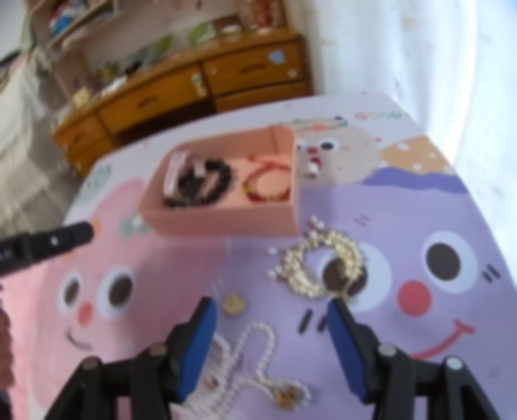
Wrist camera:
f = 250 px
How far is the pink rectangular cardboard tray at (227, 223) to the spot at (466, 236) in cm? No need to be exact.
25
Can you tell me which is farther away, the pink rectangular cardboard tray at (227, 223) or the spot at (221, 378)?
pink rectangular cardboard tray at (227, 223)
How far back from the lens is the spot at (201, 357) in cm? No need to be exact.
8
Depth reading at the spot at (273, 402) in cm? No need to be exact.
14
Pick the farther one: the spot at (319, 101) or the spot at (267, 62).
spot at (267, 62)
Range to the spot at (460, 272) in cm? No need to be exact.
16
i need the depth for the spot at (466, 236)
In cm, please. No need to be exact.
18
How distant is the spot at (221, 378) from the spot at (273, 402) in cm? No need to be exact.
5
